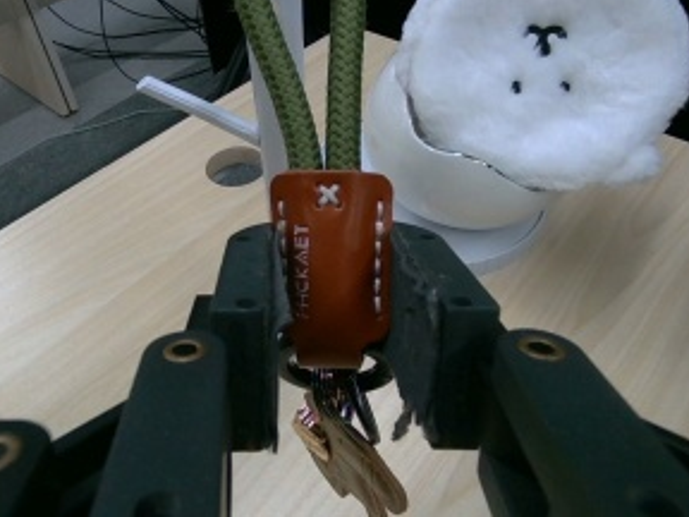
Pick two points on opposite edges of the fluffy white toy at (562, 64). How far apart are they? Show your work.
True span ≈ 14.3 cm
Opposite edges: (417, 5), (676, 111)
Span in the image = √((676 - 417)² + (111 - 5)²) = 280 px
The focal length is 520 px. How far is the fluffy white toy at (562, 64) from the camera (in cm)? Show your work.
Depth = focal length · true span / span in the image = 520 · 14.3 / 280 = 26.6 cm
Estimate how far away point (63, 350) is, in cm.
30.7
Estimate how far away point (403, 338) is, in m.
0.08
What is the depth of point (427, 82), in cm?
26.8
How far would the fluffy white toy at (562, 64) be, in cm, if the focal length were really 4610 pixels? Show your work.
Depth = focal length · true span / span in the image = 4610 · 14.3 / 280 = 235.4 cm
